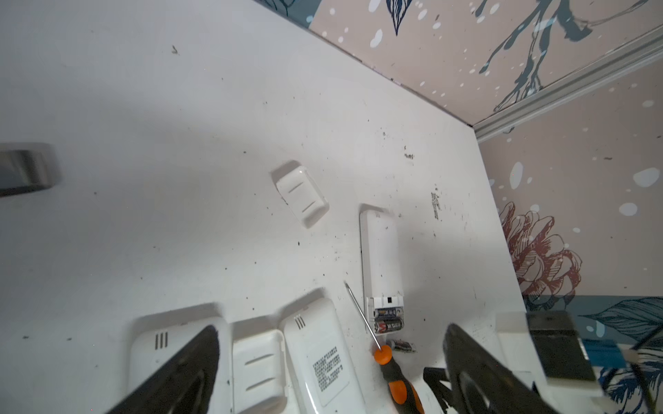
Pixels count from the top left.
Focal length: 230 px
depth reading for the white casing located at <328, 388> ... 0.191m
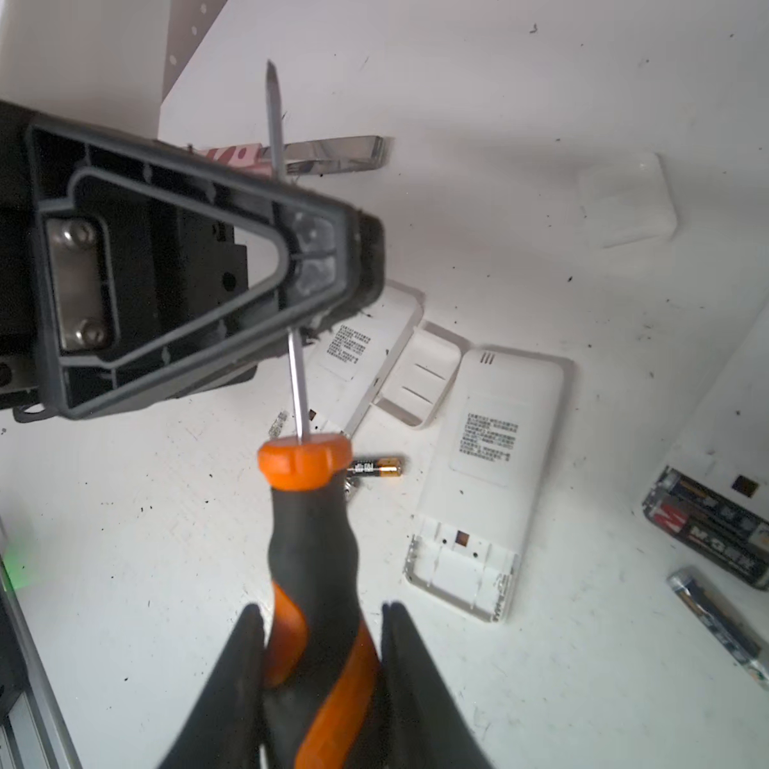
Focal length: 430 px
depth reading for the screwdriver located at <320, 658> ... 0.074m
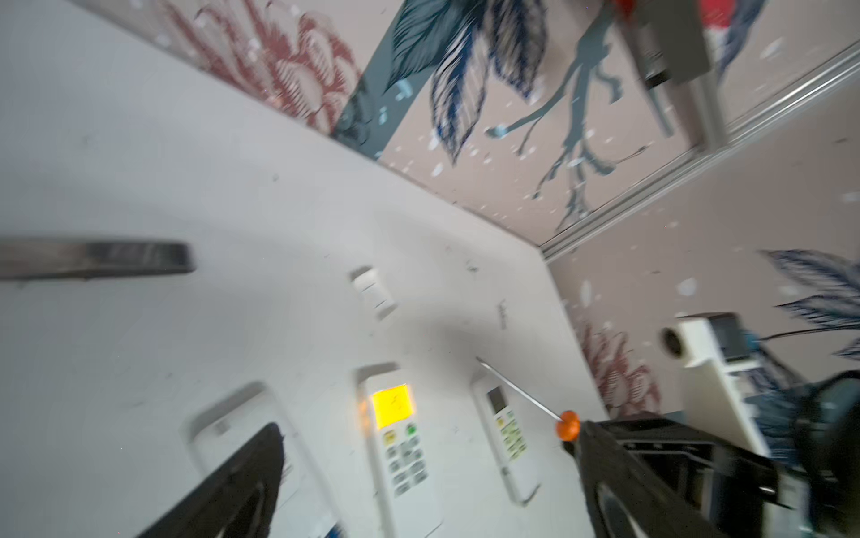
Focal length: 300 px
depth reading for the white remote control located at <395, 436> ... 0.276m
